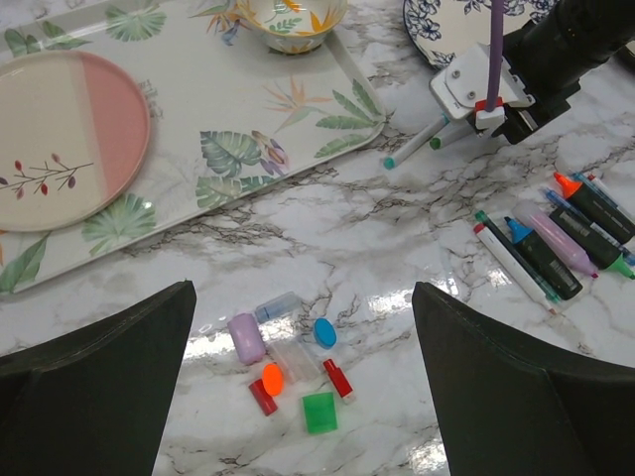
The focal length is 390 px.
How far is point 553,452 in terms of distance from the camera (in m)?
0.06

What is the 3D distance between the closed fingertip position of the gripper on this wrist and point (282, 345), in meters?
0.22

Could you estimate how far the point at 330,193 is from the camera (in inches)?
16.11

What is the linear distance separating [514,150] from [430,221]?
0.459ft

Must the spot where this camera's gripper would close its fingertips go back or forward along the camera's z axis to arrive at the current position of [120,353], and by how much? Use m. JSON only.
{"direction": "back", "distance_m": 0.054}

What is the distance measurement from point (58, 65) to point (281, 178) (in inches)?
11.18

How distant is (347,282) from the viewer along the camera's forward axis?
0.38 meters

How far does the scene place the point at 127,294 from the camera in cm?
36.4

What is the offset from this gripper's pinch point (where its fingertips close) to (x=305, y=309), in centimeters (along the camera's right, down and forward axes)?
(-0.8, 4.5, 21.8)

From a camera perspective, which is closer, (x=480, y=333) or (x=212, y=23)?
(x=480, y=333)

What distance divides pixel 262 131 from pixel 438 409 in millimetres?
362

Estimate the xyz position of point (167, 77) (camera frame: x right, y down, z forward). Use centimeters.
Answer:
(-17.4, -18.7, 43.8)

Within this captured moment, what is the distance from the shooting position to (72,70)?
424mm

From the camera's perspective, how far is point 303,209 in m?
0.40

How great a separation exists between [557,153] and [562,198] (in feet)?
0.21

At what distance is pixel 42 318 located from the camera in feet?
1.16

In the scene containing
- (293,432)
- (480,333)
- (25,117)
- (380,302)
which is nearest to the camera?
(480,333)

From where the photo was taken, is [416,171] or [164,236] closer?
[164,236]

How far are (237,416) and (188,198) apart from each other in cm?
21.3

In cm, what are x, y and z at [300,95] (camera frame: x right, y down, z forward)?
(-2.3, -16.8, 44.2)

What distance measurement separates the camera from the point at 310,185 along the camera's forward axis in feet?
1.35

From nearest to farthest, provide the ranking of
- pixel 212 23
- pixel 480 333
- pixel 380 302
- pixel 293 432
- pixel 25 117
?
pixel 480 333, pixel 293 432, pixel 380 302, pixel 25 117, pixel 212 23

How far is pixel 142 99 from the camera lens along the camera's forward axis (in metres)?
0.41

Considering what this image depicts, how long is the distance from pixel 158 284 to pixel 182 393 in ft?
0.34

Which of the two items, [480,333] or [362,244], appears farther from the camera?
[362,244]

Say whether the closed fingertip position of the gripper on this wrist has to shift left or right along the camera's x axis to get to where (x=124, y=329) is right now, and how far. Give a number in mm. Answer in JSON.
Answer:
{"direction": "left", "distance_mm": 43}

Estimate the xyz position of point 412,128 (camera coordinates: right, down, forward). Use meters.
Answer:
(0.105, -0.130, 0.442)
